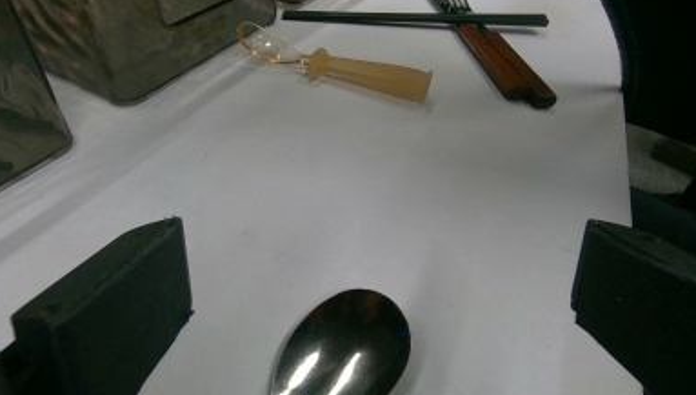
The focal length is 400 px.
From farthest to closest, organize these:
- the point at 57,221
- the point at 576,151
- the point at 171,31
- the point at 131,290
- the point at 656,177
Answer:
the point at 656,177
the point at 576,151
the point at 171,31
the point at 57,221
the point at 131,290

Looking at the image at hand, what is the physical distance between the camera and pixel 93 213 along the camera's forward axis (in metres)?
0.17

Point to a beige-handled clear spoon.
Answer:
(360,71)

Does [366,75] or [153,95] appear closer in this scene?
[153,95]

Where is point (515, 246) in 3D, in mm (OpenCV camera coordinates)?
(80, 24, 189)

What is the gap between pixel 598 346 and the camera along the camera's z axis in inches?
6.24

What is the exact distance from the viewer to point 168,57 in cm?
22.1

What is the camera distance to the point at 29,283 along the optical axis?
0.14m

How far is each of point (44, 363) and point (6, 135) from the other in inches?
5.90

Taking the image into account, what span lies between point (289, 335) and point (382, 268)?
0.159ft

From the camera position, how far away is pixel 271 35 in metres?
0.29

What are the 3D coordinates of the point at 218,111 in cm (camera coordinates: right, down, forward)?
(-7.3, -4.8, 22.4)

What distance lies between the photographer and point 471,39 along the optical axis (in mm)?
322

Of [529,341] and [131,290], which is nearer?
[131,290]

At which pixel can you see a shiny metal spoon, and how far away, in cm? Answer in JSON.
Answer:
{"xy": [342, 361], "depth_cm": 12.9}

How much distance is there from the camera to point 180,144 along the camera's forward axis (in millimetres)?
201

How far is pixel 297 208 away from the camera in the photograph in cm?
18.5

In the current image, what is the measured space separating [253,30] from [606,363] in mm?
283
